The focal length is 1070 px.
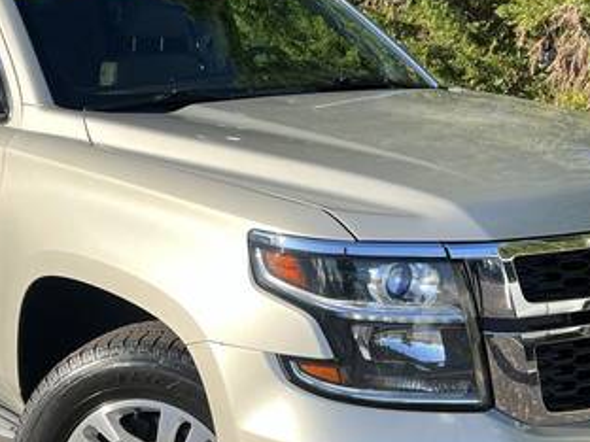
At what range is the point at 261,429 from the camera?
7.75 feet

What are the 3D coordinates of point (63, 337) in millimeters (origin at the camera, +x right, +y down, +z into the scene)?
(-720, 361, 3279)

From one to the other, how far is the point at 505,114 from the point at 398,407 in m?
1.48

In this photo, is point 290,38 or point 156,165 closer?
point 156,165

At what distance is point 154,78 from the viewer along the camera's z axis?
3.56 metres

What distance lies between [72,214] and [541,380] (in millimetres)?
1320

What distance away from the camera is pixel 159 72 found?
3595 millimetres

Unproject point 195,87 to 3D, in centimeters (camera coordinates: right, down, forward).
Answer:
(-33, -45, 360)

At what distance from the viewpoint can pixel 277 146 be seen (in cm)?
290

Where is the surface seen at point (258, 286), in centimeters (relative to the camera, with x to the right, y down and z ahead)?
(-8, 15, 241)

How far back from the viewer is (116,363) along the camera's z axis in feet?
9.02

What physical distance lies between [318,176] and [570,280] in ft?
2.10

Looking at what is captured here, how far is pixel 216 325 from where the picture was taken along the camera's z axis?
2.46 meters

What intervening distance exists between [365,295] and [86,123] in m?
1.17

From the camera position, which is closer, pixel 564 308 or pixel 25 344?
pixel 564 308

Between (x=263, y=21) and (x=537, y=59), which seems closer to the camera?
(x=263, y=21)

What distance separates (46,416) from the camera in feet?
9.52

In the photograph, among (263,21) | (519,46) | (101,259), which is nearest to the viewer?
(101,259)

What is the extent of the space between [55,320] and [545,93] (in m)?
6.69

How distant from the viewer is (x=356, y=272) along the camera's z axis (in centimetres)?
237

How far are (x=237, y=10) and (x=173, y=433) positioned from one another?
74.4 inches

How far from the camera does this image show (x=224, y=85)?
3.66m

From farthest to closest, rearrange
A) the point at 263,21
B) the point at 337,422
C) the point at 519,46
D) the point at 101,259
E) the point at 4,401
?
the point at 519,46 > the point at 263,21 > the point at 4,401 > the point at 101,259 > the point at 337,422
